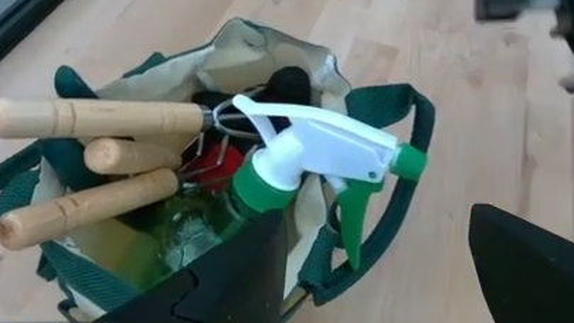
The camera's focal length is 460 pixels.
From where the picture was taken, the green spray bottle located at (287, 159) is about 214 mm away.
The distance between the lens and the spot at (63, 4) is 497 mm.
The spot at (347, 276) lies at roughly 224 mm from the camera.
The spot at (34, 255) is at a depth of 349 mm.
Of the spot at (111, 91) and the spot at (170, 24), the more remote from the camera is the spot at (170, 24).
